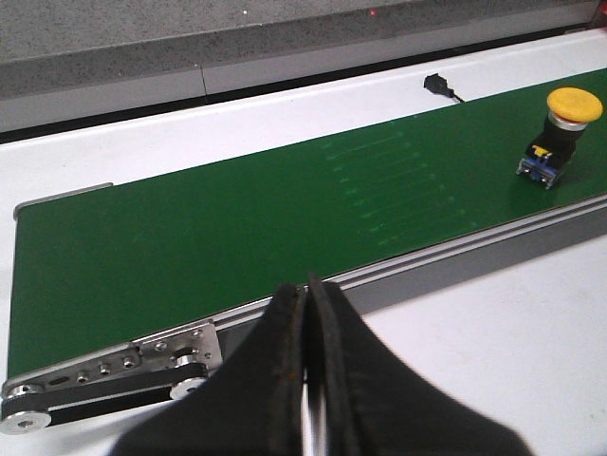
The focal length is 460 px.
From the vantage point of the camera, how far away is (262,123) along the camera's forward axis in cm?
56.0

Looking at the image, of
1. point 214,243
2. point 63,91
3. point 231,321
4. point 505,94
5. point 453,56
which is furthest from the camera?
point 453,56

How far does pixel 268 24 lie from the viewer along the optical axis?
0.529m

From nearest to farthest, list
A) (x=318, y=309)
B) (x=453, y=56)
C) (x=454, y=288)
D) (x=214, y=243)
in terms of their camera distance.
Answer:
(x=318, y=309)
(x=214, y=243)
(x=454, y=288)
(x=453, y=56)

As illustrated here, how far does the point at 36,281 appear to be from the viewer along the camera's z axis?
334 mm

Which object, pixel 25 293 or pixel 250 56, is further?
pixel 250 56

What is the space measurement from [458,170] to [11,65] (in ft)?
1.478

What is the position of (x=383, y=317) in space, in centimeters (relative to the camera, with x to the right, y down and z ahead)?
(6.6, 9.2, 38.8)

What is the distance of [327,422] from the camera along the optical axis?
79 mm

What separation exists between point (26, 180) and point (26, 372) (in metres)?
0.273

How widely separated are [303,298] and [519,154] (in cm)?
36.6

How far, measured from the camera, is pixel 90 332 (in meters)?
0.307

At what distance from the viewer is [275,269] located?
1.116ft

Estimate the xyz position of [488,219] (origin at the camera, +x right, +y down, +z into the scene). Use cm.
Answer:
(14.5, 1.0, 36.8)

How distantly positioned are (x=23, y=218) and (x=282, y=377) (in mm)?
370

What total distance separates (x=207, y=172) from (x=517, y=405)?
30.3 centimetres

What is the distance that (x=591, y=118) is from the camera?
1.090 ft

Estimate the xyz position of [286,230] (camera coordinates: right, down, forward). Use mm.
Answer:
(-14, 18, 364)

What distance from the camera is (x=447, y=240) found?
0.356m

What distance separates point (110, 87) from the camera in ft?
1.746

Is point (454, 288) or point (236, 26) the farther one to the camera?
point (236, 26)

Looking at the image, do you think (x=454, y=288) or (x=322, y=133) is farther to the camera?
(x=322, y=133)

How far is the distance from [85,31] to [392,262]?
41.8cm
